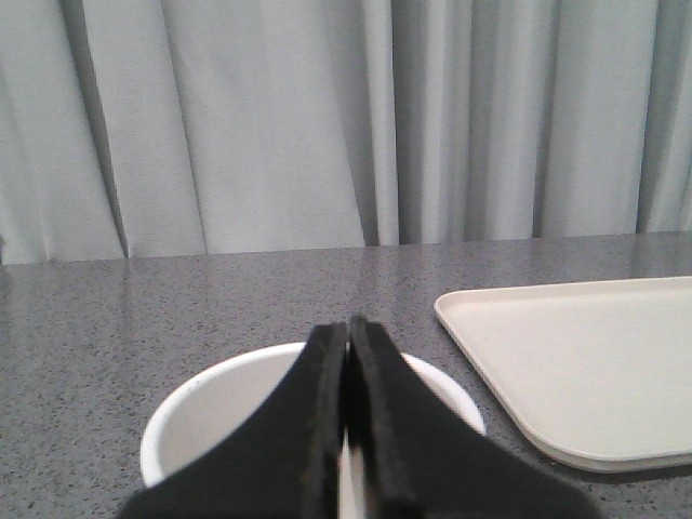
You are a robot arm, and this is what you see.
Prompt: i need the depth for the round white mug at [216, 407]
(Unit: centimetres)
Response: 18.1cm

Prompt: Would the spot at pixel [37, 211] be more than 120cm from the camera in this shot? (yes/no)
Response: No

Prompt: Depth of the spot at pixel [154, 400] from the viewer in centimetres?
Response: 32.6cm

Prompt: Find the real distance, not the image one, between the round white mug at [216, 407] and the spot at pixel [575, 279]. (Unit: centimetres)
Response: 42.7cm

